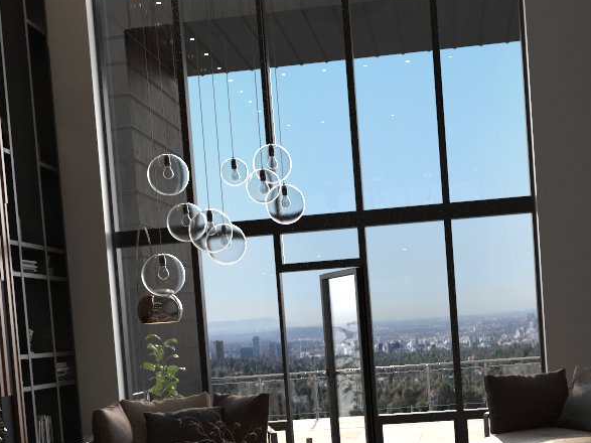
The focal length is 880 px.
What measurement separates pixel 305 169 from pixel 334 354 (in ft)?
6.51

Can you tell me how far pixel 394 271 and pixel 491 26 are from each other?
256cm

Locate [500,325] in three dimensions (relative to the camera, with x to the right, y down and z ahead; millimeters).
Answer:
(2034, 1017, 8587)

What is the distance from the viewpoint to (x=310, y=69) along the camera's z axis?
9.22m

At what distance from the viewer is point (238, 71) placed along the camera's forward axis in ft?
30.7

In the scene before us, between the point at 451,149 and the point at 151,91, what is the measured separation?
313 cm

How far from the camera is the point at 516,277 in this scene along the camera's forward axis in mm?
8617

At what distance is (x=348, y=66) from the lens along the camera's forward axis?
29.7 ft

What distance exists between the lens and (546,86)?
8515mm

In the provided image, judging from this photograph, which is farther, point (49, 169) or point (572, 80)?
point (49, 169)

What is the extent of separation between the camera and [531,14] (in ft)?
28.3

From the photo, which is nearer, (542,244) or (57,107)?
(542,244)

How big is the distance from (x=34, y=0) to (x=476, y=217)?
491cm

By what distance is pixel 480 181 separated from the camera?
346 inches

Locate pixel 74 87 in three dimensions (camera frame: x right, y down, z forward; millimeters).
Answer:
(-2201, -1306, 9351)

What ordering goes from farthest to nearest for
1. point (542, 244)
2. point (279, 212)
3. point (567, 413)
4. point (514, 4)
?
point (514, 4)
point (542, 244)
point (567, 413)
point (279, 212)

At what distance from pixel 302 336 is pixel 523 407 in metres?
19.7

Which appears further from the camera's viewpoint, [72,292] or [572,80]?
[72,292]

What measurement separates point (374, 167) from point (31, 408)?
4005 mm

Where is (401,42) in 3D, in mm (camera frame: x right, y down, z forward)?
(1057, -1739, 9080)

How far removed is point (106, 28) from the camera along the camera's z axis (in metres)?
9.65

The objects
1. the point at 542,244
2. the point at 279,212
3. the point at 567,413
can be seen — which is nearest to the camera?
the point at 279,212

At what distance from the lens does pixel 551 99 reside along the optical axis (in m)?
8.49
